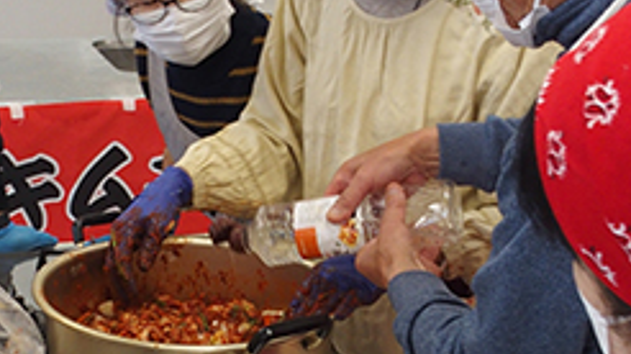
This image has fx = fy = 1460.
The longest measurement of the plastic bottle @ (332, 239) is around 0.3 metres.
